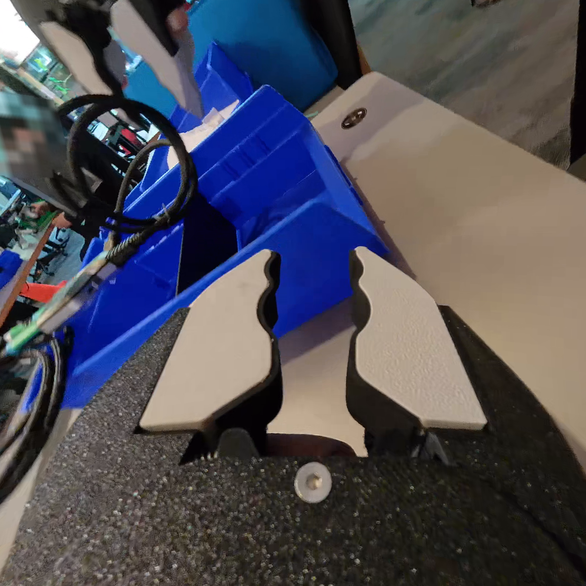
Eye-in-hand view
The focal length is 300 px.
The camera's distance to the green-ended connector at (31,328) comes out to 25.5 cm.
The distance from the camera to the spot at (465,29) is 166.3 cm.
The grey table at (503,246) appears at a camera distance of 18.6 cm.
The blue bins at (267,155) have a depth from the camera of 33.3 cm.
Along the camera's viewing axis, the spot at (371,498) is 4.9 cm out.
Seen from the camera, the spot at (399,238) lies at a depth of 23.9 cm.
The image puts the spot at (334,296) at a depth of 23.5 cm.
